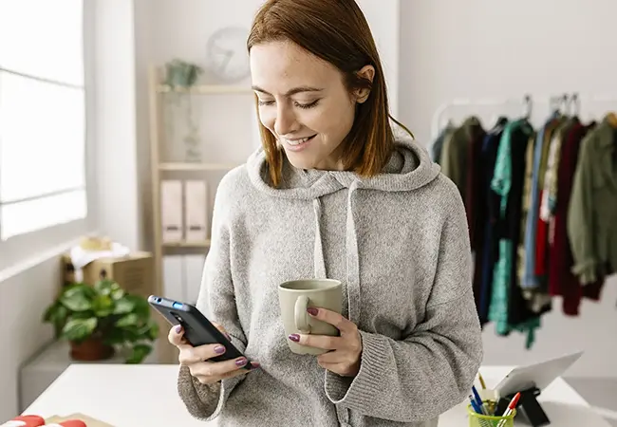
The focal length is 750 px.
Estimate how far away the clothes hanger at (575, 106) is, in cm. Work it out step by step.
Edges: (576, 92), (573, 117)
Real span across the view ~ 12.5 cm
Span in the image = sqrt((576 - 573)**2 + (117 - 92)**2) = 25 px
Depth = focal length * real span / span in the image = 750 * 12.5 / 25 = 375.0 cm
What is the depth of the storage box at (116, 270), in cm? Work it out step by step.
Edges: (60, 274), (153, 274)
Real span across the view ~ 37.1 cm
Span in the image = 153 - 60 = 93 px
Depth = focal length * real span / span in the image = 750 * 37.1 / 93 = 299.2 cm
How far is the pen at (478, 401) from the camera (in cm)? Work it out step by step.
Edges: (472, 385), (484, 414)
Real span across the view ~ 5.3 cm
Span in the image = sqrt((484 - 472)**2 + (414 - 385)**2) = 31 px
Depth = focal length * real span / span in the image = 750 * 5.3 / 31 = 128.2 cm
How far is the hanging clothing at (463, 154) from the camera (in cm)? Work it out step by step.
Edges: (477, 118), (459, 191)
Real span across the view ~ 34.5 cm
Span in the image = sqrt((477 - 459)**2 + (191 - 118)**2) = 75 px
Depth = focal length * real span / span in the image = 750 * 34.5 / 75 = 345.0 cm
